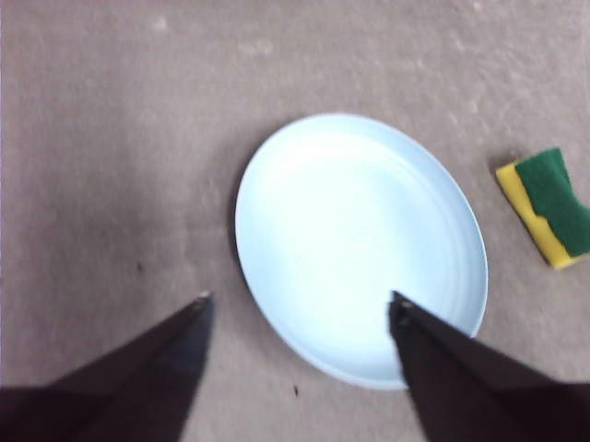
Input: Which one's nearer to the gripper jaws — the large round shallow light-blue plate at pixel column 351, row 215 or the sponge at pixel column 536, row 184?
Output: It would be the large round shallow light-blue plate.
